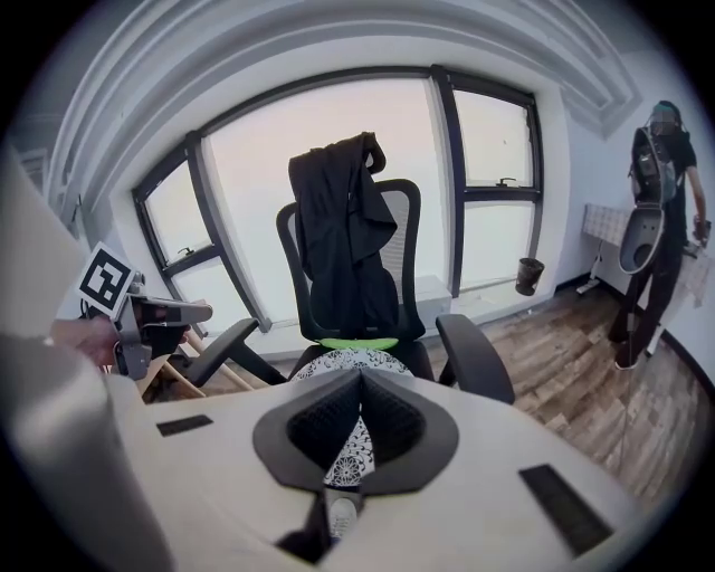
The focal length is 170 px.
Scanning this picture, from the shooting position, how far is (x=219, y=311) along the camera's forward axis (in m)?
1.38

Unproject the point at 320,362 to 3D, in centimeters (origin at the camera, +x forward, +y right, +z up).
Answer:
(55.5, -13.9, -26.4)

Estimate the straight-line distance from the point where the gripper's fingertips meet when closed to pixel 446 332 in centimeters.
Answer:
28.3

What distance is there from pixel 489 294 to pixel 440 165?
1.08m

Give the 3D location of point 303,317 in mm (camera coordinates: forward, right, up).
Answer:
(633, -220, -119)

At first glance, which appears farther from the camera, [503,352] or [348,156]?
[503,352]

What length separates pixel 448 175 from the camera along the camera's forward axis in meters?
0.90

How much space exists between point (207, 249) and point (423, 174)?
1689mm

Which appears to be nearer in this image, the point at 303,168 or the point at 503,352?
the point at 303,168

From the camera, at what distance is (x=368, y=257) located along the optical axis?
0.53 m

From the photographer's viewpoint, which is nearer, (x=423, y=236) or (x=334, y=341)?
(x=334, y=341)

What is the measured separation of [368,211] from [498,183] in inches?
47.89

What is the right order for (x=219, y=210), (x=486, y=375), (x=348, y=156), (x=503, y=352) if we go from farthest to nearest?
1. (x=219, y=210)
2. (x=503, y=352)
3. (x=348, y=156)
4. (x=486, y=375)

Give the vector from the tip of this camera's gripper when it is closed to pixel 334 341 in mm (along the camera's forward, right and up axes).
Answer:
(515, -89, -152)

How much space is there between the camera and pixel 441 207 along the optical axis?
3.332 ft

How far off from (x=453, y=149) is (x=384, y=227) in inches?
34.48

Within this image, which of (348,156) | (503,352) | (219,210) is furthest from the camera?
(219,210)

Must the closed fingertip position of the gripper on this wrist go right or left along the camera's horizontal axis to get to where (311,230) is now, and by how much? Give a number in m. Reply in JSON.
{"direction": "left", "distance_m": 0.157}

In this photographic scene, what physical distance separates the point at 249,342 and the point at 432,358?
148.9 cm

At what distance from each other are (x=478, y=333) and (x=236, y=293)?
5.393 feet

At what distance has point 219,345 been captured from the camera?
341mm

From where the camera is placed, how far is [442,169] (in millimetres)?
899

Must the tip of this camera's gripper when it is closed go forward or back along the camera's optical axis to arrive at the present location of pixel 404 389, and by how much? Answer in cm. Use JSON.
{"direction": "back", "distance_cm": 2.8}

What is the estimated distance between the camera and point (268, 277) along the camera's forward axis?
127.3 cm

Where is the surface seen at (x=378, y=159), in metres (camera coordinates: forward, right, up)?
(0.496, 0.063, 0.439)

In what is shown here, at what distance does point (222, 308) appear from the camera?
136.4 cm

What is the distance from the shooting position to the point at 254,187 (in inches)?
37.21
